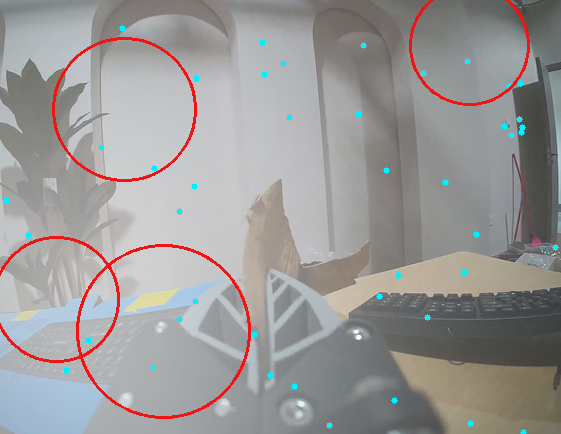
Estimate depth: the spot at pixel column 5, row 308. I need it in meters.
1.29
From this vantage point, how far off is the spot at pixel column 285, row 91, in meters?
1.62
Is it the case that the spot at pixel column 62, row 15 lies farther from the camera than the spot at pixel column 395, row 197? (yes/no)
no
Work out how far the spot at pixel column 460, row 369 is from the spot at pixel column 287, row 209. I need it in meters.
1.44
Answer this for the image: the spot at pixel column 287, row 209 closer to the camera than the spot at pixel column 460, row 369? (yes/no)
no
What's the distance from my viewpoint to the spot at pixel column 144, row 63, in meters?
1.48
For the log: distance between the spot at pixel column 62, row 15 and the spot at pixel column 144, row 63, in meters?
0.51
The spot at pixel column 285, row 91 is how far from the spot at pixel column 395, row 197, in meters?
1.23
